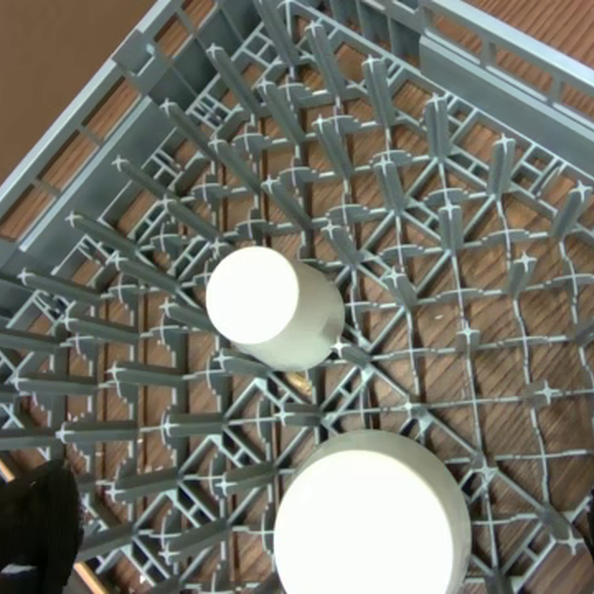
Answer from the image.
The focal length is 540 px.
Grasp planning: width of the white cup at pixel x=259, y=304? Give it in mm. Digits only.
63
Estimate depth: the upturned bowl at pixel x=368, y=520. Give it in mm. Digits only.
285
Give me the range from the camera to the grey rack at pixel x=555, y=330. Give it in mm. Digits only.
372
